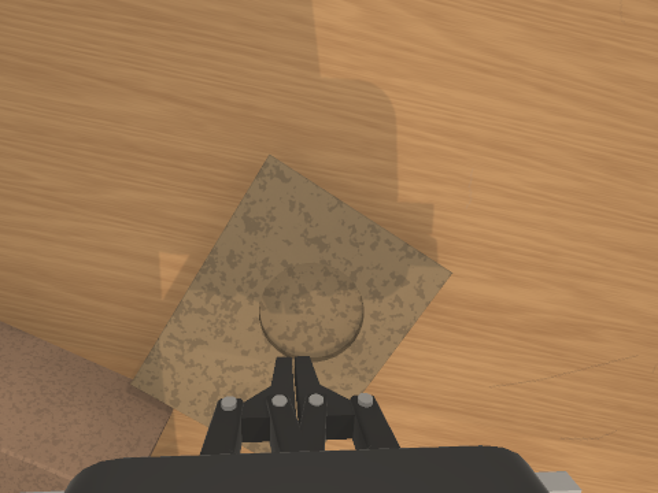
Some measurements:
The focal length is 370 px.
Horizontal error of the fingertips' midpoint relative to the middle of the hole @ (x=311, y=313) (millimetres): 15
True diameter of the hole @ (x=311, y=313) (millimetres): 45
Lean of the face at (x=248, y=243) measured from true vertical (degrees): 90
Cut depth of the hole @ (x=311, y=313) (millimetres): 4
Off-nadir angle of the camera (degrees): 12
